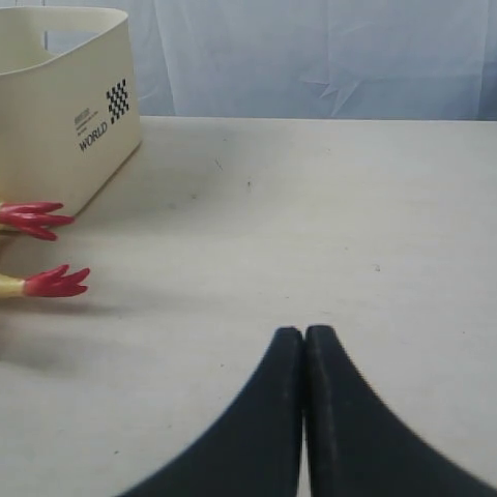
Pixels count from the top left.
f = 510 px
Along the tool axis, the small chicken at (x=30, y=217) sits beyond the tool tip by 8.8in.
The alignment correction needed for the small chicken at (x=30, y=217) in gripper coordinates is 7.1in left and 1.6in down.
